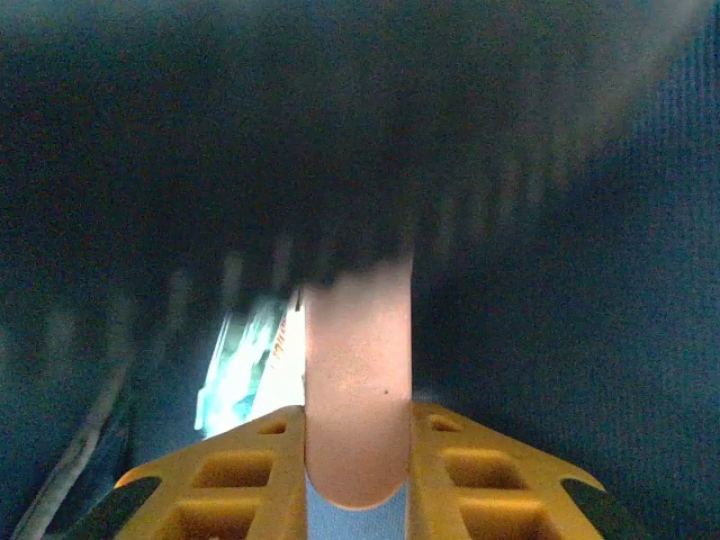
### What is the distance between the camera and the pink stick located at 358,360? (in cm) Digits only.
8.6

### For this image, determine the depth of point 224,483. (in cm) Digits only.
7.4

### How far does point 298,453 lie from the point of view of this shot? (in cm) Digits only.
7.3

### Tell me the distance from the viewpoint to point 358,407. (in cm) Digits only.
8.5

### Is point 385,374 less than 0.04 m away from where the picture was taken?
No.

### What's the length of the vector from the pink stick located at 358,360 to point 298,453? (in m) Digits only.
0.021

